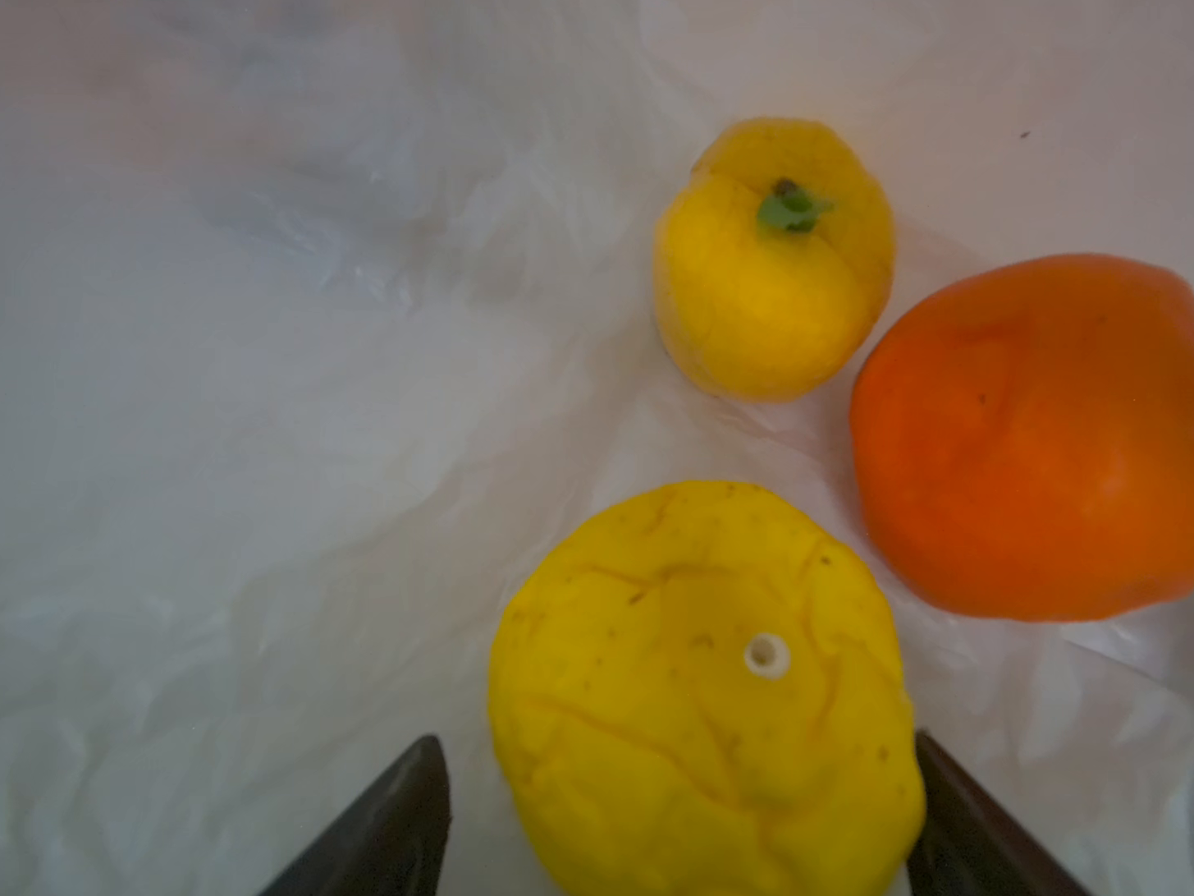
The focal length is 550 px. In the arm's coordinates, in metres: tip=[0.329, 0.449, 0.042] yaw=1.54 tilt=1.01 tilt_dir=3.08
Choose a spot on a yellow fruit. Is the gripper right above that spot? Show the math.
Yellow fruit: pixel (700, 697)
Going straight down, the gripper lands at: (676, 759)
Gap right in the image: about 0.001 m
Gap up in the image: about 0.004 m
Image right, in the arm's axes = (cos(yaw), sin(yaw)) = (cos(1.54), sin(1.54)) = (0.031, 1.000)
Image up, in the arm's axes = (-sin(yaw), cos(yaw)) = (-1.000, 0.031)
Move = gap right * image right + gap up * image up = 0.001 * (0.031, 1.000) + 0.004 * (-1.000, 0.031) = (-0.004, 0.001) m
Target = tip + move = (0.329, 0.449) + (-0.004, 0.001) = (0.325, 0.450) m
Distance to move = sqrt((-0.004)^2 + 0.001^2) = 0.004 m
Lined up (within 0.02 m)? 0.004 < 0.02, so yes
